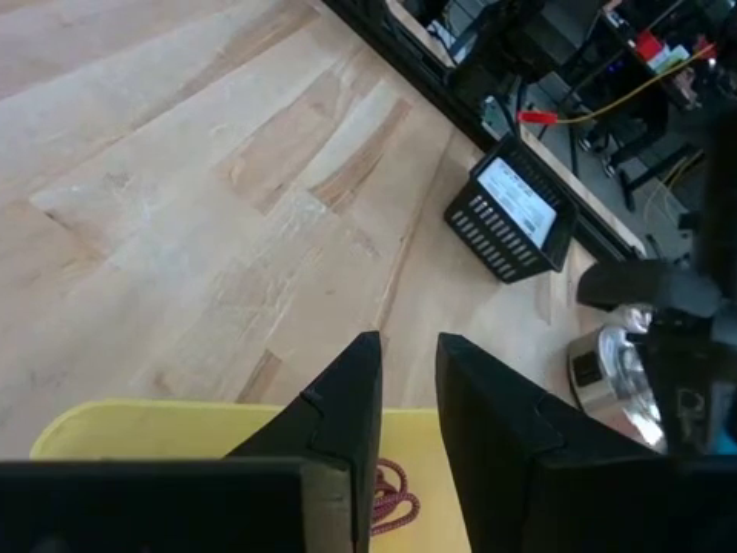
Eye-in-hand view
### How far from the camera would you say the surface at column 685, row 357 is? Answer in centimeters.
Approx. 25.5 cm.

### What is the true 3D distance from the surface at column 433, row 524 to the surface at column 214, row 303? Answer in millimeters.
Approx. 169 mm.

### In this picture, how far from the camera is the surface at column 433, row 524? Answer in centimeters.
Approx. 27.3 cm.

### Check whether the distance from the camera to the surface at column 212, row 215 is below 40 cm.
Yes.

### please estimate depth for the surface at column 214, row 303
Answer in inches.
Approx. 10.3 in.

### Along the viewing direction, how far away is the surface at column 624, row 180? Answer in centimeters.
Approx. 382.2 cm.

